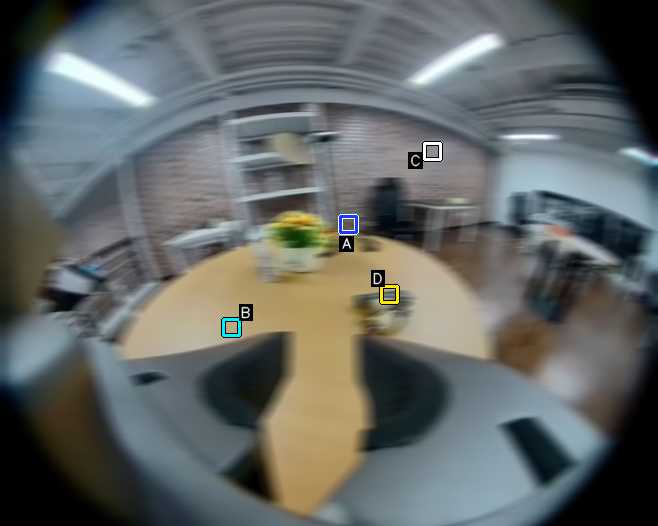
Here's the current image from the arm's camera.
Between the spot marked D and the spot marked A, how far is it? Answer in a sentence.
The segment joining the spot marked A and the spot marked D has a length of 2.348 m.
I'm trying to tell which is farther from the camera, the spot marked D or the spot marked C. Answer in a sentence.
Of the spot marked D and the spot marked C, the more distant from the viewpoint is the spot marked C.
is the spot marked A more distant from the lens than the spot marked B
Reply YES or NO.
YES
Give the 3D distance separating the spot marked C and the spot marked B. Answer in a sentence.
Between the spot marked C and the spot marked B, the distance is 3.821 m.
